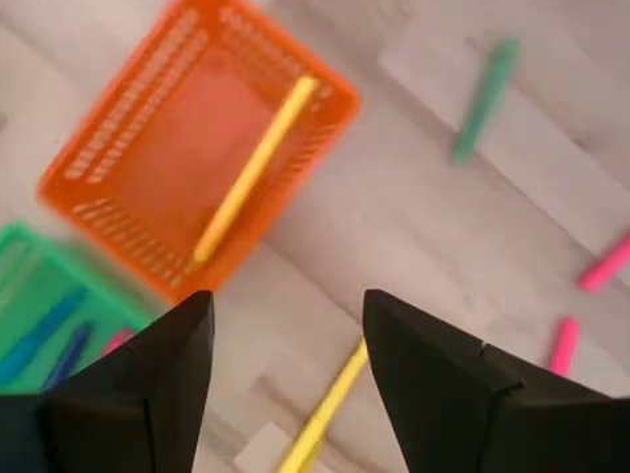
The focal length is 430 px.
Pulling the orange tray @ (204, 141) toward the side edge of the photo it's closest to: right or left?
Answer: Left
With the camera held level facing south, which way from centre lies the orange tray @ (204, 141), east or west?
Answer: East
